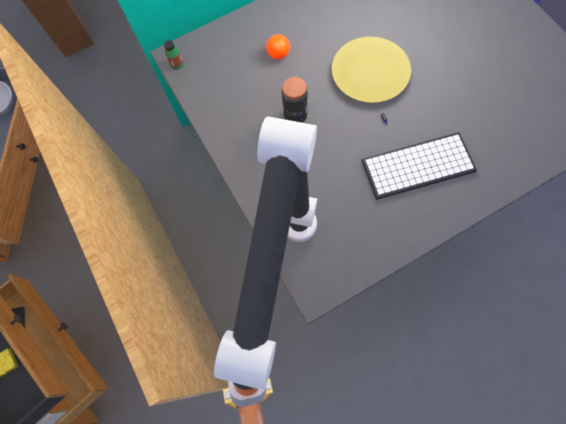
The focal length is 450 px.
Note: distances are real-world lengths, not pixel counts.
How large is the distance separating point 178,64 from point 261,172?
46.3 centimetres

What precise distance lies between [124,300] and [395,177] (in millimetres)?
790

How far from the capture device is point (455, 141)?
1318 millimetres

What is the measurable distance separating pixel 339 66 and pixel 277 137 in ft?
2.763

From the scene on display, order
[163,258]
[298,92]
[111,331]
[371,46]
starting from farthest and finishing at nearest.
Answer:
[111,331], [163,258], [371,46], [298,92]

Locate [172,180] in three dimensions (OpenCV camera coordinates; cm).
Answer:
(-52.7, -15.0, 215.0)

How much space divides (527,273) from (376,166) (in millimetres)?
1065

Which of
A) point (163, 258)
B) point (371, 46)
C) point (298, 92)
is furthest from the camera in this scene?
point (163, 258)

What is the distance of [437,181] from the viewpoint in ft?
4.200

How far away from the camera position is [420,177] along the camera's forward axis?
128.2 cm

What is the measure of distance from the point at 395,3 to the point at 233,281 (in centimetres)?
125.2

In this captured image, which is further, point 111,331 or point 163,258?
point 111,331

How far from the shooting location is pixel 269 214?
2.254 feet

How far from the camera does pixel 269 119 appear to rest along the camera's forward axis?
0.700m

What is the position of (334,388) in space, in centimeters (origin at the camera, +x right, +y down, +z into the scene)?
(20.5, 70.7, 180.8)

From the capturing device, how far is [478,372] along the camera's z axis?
180.2 centimetres

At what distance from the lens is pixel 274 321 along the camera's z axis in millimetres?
1908

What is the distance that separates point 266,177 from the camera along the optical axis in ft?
2.292

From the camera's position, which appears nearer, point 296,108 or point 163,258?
point 296,108

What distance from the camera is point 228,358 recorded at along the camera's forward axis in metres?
0.677

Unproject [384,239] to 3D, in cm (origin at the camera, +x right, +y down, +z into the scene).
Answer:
(28.0, 7.7, 124.4)

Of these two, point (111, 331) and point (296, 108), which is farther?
point (111, 331)

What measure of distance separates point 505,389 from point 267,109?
4.669 feet
